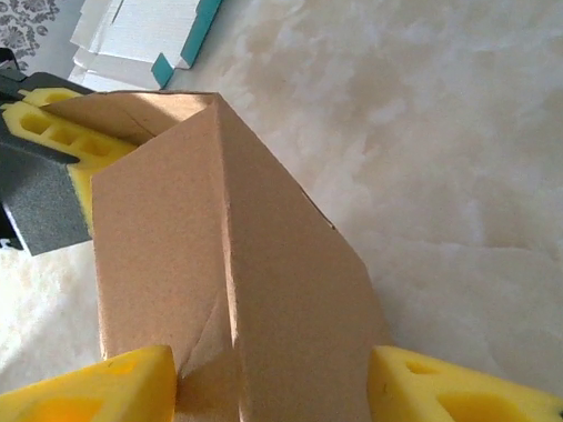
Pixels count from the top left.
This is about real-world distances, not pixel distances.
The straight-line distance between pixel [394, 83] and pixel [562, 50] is 9.1 centimeters.
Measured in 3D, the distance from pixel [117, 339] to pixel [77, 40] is 60.1 centimeters.
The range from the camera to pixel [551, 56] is 22.9 centimeters.
